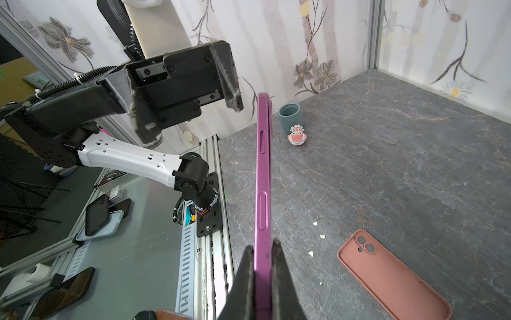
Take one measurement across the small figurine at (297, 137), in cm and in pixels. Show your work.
Physical size ≈ 6.4 cm
Opposite edges: (292, 126), (301, 144)
Size in pixels = √((301 − 292)² + (144 − 126)²) = 20 px
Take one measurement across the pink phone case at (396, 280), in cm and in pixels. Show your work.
Physical size ≈ 7.4 cm
Opposite edges: (379, 302), (407, 268)
Size in pixels = √((407 − 379)² + (302 − 268)²) = 44 px
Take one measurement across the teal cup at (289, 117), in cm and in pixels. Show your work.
Physical size ≈ 7.4 cm
Opposite edges: (280, 121), (302, 114)
Size in pixels = √((302 − 280)² + (121 − 114)²) = 23 px
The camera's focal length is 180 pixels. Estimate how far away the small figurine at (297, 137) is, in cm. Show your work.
Distance = focal length × physical size / size in pixels = 180 × 6.4 / 20 = 57.6 cm
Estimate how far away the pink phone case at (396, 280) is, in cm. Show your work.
Distance = focal length × physical size / size in pixels = 180 × 7.4 / 44 = 30.3 cm
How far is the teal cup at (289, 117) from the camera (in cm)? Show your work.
Distance = focal length × physical size / size in pixels = 180 × 7.4 / 23 = 57.9 cm
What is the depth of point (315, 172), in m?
0.495
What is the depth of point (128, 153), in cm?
40.4
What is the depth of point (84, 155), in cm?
36.7
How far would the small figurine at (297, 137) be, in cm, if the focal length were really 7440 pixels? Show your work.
Distance = focal length × physical size / size in pixels = 7440 × 6.4 / 20 = 2380.8 cm
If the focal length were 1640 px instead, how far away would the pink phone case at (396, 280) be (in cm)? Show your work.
Distance = focal length × physical size / size in pixels = 1640 × 7.4 / 44 = 275.8 cm
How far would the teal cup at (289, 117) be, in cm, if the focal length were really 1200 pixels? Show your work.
Distance = focal length × physical size / size in pixels = 1200 × 7.4 / 23 = 386.1 cm
